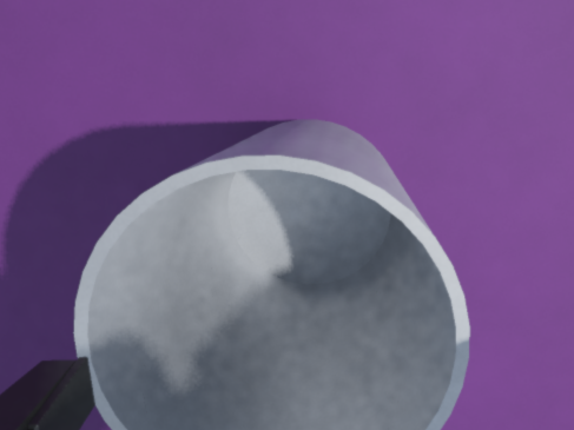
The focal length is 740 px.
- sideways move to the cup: 29 millimeters to the left.
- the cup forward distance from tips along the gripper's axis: 94 millimeters.
